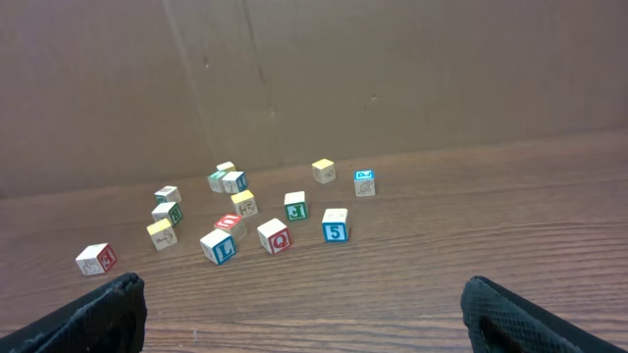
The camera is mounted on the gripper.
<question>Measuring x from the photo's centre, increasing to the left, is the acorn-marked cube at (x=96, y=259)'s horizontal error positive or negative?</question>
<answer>positive</answer>
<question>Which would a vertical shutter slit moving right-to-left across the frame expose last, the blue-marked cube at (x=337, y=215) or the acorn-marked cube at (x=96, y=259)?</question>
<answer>the acorn-marked cube</answer>
